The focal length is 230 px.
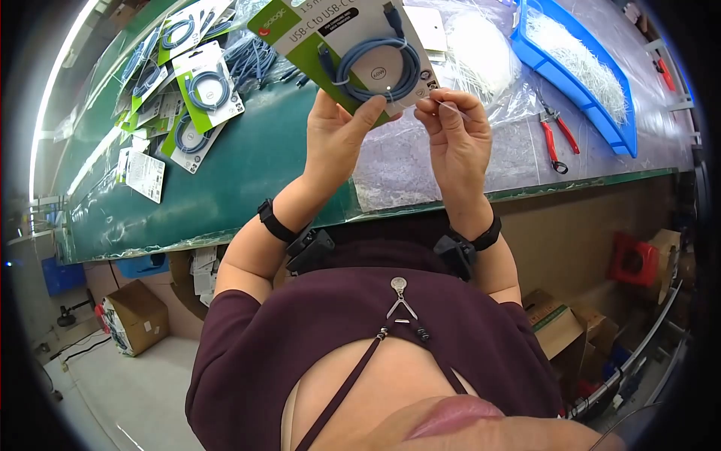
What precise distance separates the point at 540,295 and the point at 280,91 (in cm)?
158.1

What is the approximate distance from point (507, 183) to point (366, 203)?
241mm

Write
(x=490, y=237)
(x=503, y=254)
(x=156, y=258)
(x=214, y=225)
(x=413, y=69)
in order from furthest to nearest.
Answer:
(x=156, y=258) → (x=214, y=225) → (x=503, y=254) → (x=490, y=237) → (x=413, y=69)

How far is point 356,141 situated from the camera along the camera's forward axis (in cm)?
21.1

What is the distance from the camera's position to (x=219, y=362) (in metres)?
0.133

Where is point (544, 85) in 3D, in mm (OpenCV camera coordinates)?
(383, -279, 296)

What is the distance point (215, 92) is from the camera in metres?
0.312

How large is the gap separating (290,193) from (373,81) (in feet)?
0.492

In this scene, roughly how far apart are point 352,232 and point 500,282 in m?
0.262

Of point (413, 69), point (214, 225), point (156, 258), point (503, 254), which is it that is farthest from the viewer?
point (156, 258)

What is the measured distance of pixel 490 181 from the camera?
0.332m

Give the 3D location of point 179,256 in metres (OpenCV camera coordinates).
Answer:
(-0.785, 0.156, 0.775)

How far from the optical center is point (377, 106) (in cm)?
20.0

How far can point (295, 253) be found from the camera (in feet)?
0.936

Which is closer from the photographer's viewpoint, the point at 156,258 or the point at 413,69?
the point at 413,69

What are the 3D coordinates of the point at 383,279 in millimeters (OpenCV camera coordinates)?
(29, 68, 261)

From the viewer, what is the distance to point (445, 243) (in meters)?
0.280

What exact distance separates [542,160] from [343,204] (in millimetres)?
380

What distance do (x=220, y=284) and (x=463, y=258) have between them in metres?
0.329

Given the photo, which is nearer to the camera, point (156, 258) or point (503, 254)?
point (503, 254)

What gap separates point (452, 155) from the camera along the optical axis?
0.705 ft

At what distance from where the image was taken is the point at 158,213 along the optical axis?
0.397m
